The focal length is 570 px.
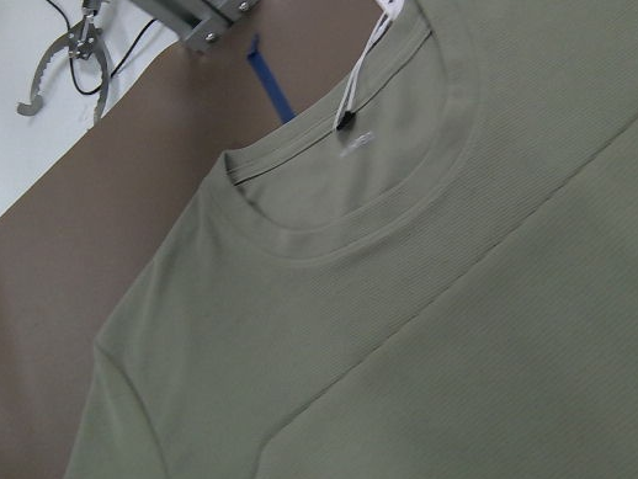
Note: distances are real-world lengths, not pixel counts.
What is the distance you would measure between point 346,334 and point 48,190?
308 mm

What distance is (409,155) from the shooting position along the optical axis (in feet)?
1.119

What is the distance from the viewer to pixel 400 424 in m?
0.317

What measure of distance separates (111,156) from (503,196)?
31.0 centimetres

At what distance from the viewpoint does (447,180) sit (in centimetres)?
32.8

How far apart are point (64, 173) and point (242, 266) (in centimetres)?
20.6

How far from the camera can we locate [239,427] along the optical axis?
1.208 feet

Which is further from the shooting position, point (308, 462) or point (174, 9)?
point (174, 9)

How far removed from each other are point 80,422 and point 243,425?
0.151 meters

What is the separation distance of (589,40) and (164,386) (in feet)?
1.126

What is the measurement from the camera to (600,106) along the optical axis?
0.296 meters

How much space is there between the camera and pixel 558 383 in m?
0.283

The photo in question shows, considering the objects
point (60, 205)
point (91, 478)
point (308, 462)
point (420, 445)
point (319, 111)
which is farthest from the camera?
point (60, 205)

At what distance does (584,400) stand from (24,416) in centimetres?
42.0

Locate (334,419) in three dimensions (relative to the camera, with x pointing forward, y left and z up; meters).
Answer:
(0.336, -0.009, -0.106)

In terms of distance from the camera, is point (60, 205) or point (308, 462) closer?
point (308, 462)

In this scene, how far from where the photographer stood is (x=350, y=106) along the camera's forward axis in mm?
358

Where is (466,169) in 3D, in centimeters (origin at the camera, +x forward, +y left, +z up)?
(32.4, -8.3, 4.0)

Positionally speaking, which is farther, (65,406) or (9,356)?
(9,356)

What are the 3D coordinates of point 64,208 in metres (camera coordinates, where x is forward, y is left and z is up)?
(0.478, 0.215, 0.026)

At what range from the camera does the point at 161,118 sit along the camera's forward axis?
44.0 cm

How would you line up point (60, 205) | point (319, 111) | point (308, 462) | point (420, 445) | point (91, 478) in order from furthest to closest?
1. point (60, 205)
2. point (91, 478)
3. point (319, 111)
4. point (308, 462)
5. point (420, 445)

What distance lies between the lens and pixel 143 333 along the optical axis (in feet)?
1.372
